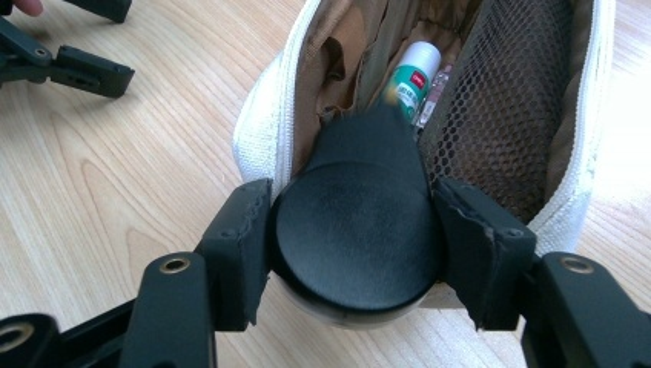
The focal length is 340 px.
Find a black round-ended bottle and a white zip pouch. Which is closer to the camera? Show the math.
Black round-ended bottle: at (356, 230), depth ≈ 8.3 cm
White zip pouch: at (264, 115), depth ≈ 11.5 cm
Depths: 8.3 < 11.5
Answer: black round-ended bottle
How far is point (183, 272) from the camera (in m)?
0.063
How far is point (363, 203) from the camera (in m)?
0.087
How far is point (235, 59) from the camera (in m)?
0.245
